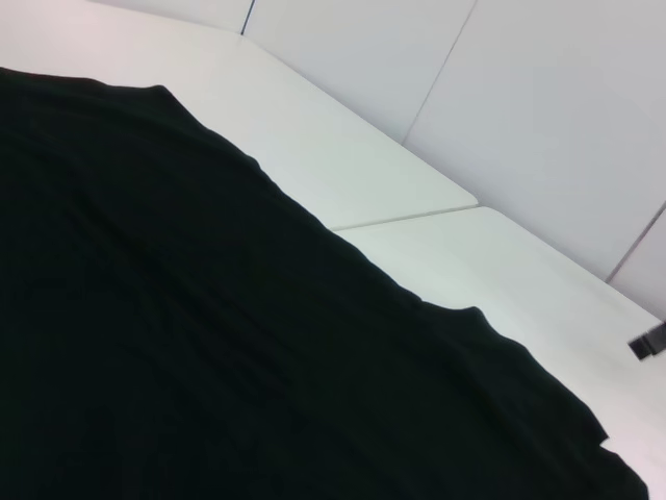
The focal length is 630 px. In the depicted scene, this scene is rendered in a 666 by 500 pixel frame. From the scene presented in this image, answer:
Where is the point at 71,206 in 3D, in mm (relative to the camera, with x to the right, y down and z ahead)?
(-187, -35, 470)

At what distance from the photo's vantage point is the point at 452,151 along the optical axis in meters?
0.990

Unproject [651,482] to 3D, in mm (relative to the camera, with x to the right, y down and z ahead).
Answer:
(254, 178, 497)

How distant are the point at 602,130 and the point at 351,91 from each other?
40.9cm

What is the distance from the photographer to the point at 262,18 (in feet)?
3.781

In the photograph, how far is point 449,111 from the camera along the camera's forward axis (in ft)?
3.221

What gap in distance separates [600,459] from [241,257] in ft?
1.011

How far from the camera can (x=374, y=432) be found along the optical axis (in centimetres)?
40.3

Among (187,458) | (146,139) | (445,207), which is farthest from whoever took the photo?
(445,207)

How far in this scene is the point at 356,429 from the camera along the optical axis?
1.304 ft

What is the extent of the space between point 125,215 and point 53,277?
4.00 inches

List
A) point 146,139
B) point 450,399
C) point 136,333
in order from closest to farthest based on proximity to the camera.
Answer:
point 136,333, point 450,399, point 146,139

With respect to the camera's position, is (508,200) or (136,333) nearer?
(136,333)

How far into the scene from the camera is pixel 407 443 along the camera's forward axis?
407mm

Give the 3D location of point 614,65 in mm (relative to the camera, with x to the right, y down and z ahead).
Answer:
(377, -247, 836)

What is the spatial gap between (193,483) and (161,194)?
28.7 cm

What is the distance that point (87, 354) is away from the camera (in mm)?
359

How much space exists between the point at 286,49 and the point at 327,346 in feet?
2.664

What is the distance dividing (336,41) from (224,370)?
0.812 m

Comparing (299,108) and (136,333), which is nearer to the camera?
(136,333)

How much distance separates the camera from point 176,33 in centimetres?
100.3

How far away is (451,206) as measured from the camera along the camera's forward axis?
0.875 m

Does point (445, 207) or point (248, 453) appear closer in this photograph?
point (248, 453)
